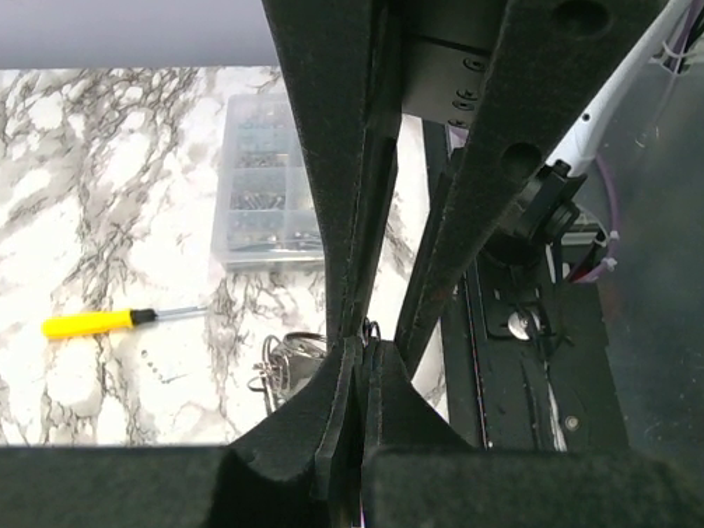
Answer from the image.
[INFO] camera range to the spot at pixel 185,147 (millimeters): 627
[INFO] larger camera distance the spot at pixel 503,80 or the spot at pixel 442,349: spot at pixel 442,349
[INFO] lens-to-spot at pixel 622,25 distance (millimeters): 78
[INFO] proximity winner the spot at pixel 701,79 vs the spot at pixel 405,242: spot at pixel 405,242
